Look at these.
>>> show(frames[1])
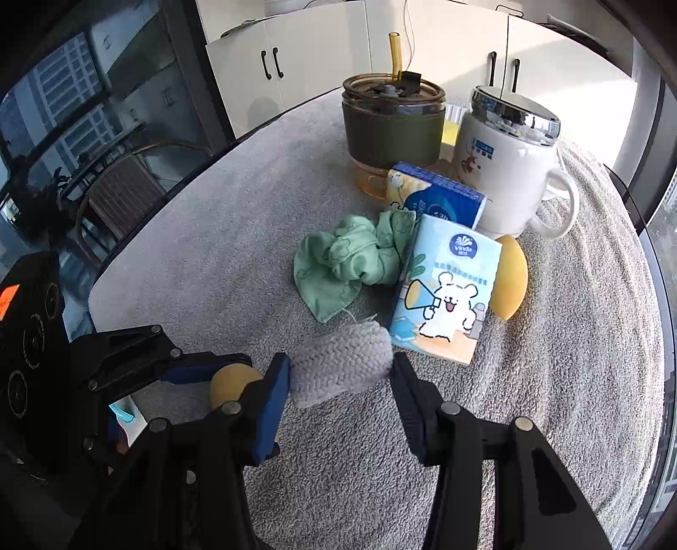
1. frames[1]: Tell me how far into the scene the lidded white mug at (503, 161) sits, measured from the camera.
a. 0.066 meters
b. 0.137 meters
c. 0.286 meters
b
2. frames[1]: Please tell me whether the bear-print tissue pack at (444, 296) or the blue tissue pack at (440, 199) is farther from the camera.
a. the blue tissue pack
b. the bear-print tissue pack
a
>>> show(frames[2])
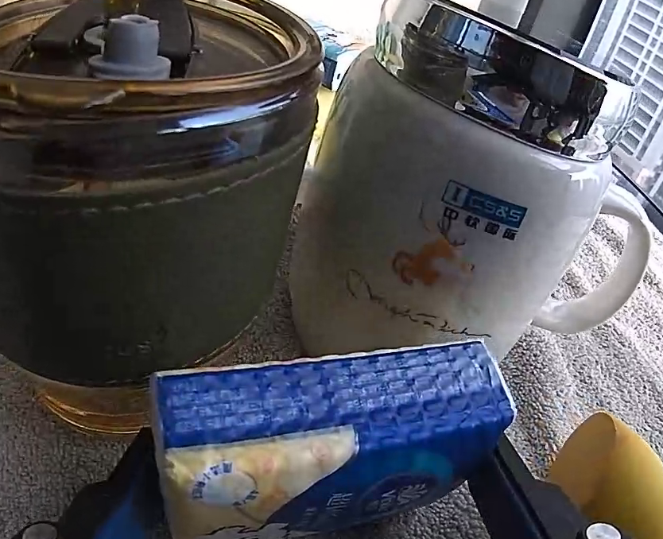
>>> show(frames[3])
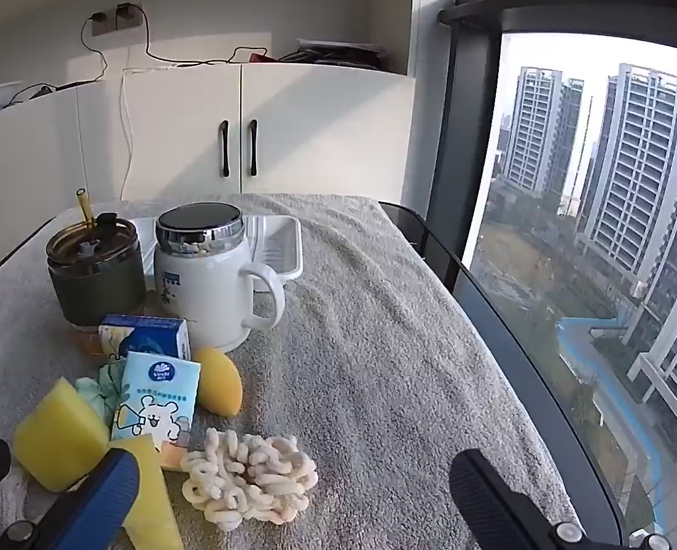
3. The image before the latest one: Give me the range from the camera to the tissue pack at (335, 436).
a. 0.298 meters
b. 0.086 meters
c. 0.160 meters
b
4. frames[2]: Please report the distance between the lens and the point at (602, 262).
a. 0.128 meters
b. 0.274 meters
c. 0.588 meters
b
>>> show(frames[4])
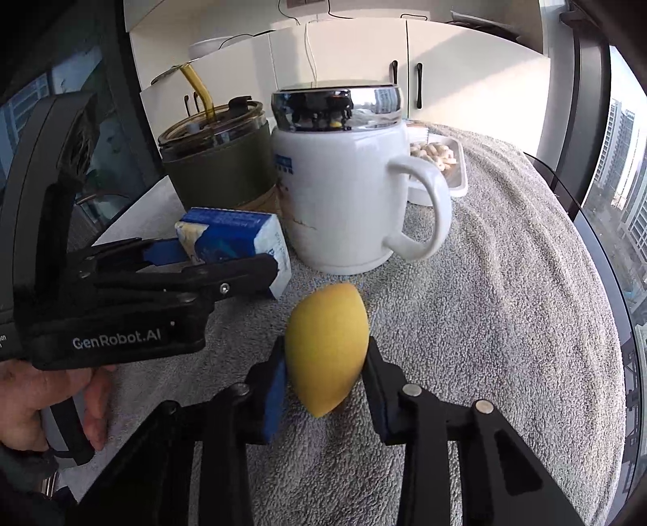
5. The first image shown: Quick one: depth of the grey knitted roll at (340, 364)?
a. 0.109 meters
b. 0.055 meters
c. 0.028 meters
a
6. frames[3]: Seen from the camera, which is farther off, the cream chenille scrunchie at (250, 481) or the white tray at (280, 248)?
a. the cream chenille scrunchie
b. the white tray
b
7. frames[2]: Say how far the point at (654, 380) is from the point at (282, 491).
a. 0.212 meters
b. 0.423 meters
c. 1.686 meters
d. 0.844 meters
a
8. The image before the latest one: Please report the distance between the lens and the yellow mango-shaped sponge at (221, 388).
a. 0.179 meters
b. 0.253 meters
b
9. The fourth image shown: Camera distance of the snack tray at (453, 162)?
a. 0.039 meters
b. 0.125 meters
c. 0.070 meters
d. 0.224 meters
d
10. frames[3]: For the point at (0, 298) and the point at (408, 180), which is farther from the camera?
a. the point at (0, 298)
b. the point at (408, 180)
b
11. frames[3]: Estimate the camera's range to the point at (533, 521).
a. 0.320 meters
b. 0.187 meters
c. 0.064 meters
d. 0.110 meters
c
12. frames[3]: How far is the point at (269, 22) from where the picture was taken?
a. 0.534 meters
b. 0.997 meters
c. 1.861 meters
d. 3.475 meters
b
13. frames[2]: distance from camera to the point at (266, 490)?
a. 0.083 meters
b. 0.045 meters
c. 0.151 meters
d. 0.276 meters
a
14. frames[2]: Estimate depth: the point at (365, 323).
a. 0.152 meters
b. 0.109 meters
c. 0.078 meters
a
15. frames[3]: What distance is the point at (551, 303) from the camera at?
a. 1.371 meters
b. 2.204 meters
a
